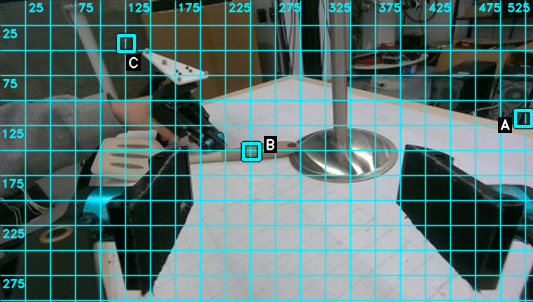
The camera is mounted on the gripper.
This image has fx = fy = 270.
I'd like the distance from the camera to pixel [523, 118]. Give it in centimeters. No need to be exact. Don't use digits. One hundred thirty-five centimetres
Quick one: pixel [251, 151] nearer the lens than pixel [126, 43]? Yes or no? Yes
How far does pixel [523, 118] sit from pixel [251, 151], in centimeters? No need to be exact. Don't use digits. One hundred sixty-one centimetres
